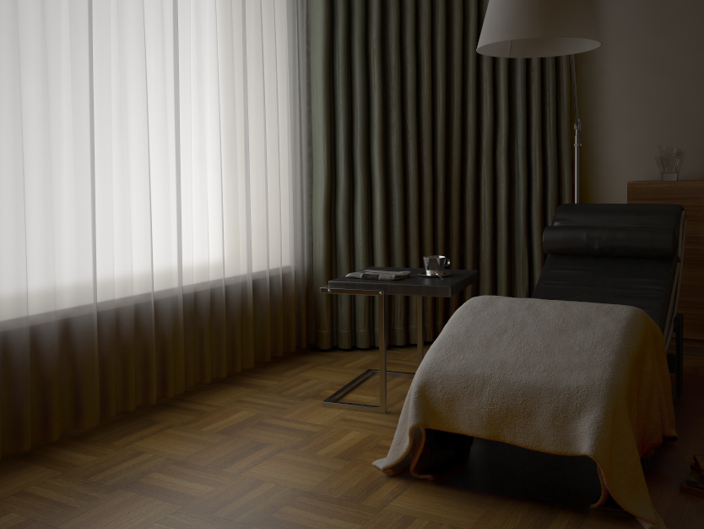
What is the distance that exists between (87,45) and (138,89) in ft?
0.96

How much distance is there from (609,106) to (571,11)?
1994mm

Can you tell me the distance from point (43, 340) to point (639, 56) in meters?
3.49

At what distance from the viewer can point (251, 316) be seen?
11.8 feet

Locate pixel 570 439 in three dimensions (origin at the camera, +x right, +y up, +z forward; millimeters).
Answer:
(594, -475, 2059)

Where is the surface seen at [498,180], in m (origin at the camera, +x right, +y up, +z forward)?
(0.84, 0.48, 4.24)

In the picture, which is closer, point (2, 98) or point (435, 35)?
point (2, 98)

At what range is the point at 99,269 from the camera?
9.34ft

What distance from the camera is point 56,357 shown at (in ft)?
8.69

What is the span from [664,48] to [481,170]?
1.25 metres

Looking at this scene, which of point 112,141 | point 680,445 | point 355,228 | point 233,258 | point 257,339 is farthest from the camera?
point 355,228

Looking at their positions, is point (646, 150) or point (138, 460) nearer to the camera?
point (138, 460)

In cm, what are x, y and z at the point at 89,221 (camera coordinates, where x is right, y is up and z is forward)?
(-96, 16, 273)

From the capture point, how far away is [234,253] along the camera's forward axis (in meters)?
3.47

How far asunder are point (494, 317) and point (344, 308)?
1642 millimetres

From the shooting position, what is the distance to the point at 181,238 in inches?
124

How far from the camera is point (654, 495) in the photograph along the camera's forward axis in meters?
2.23

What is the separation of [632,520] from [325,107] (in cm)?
252

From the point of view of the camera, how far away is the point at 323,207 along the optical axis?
13.0ft

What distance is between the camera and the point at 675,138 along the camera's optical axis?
4177 mm

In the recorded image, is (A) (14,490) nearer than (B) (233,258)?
Yes

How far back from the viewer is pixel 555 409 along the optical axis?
210 centimetres

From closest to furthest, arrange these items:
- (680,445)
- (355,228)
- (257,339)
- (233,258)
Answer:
(680,445) → (233,258) → (257,339) → (355,228)
